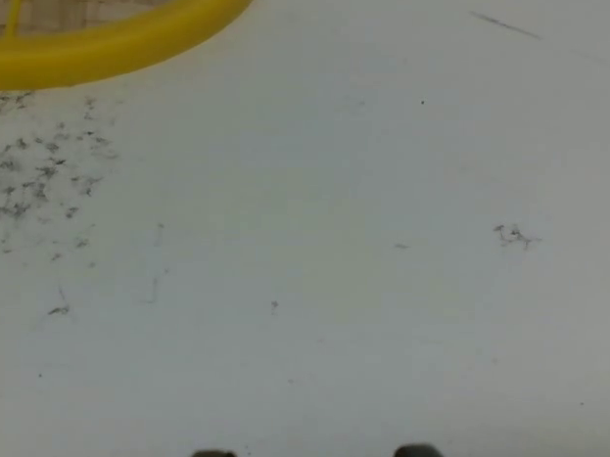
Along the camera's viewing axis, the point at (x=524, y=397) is 261 millimeters out.
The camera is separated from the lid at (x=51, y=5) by 415 millimeters.
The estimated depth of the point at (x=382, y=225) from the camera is 323 millimeters.
